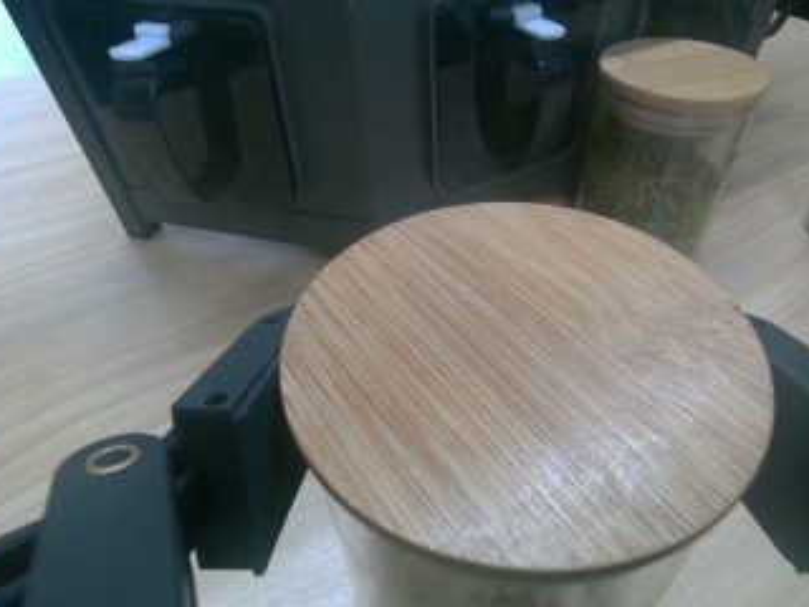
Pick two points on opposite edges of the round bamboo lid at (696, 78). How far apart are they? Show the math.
Actual size ~ 5.6 cm
Opposite edges: (599, 67), (767, 86)
Apparent size = sqrt((767 - 599)**2 + (86 - 67)**2) = 169 px
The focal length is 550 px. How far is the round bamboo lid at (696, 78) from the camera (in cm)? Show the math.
Depth = focal length * actual size / apparent size = 550 * 5.6 / 169 = 18.2 cm
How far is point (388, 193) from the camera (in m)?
0.203
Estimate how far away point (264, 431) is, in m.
0.072
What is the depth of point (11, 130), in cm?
32.6
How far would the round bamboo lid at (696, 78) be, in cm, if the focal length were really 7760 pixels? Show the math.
Depth = focal length * actual size / apparent size = 7760 * 5.6 / 169 = 257.1 cm
